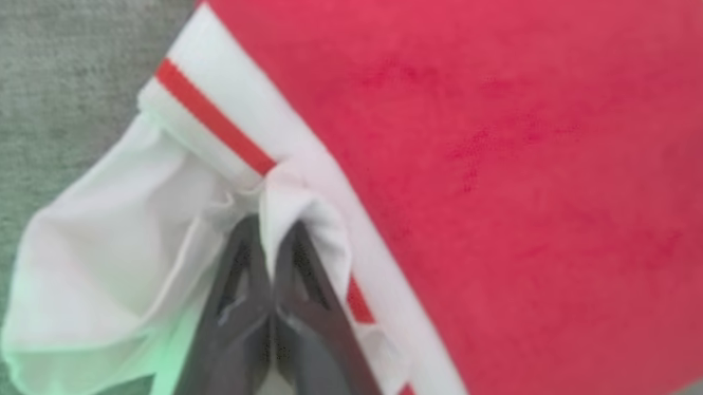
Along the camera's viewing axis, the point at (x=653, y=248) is 6.0 inches out.
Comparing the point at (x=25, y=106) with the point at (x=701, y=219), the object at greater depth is the point at (x=701, y=219).
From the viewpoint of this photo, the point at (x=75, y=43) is 3.4 inches away.
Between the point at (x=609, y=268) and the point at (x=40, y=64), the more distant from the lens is the point at (x=609, y=268).
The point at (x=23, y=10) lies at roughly 3.2 inches from the camera.
